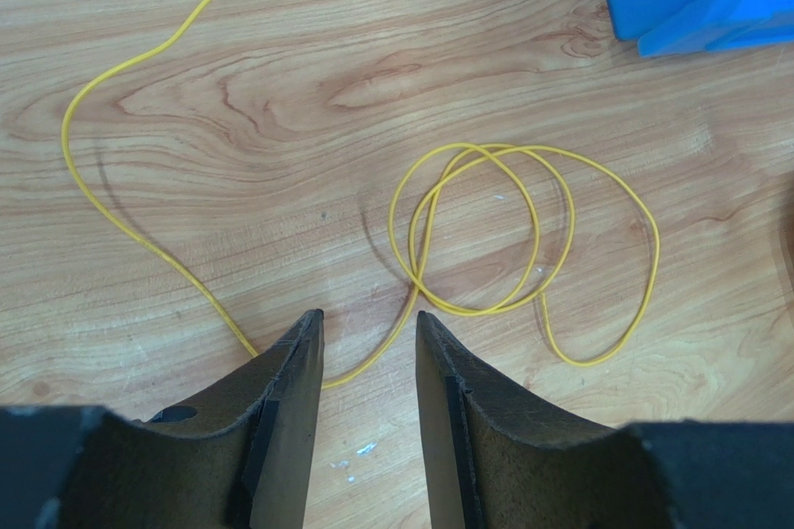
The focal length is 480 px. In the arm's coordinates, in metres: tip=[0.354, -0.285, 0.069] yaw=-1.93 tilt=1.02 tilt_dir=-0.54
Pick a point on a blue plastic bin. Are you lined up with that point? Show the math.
Blue plastic bin: pixel (677, 21)
Where the gripper would land if it went straight down: (333, 325)
Error right in the image ≈ 0.139 m
Error up in the image ≈ 0.132 m
Image right, in the arm's axes = (cos(yaw), sin(yaw)) = (cos(-1.93), sin(-1.93)) = (-0.352, -0.936)
Image up, in the arm's axes = (-sin(yaw), cos(yaw)) = (0.936, -0.352)
Move = error right · image right + error up · image up = 0.139 · (-0.352, -0.936) + 0.132 · (0.936, -0.352) = (0.075, -0.177) m
New position = tip + move = (0.354, -0.285) + (0.075, -0.177) = (0.429, -0.462) m
Length of the move = √(0.075² + (-0.177)²) = 0.192 m
Lined up (within 0.02 m)? 0.192 ≥ 0.02, so no
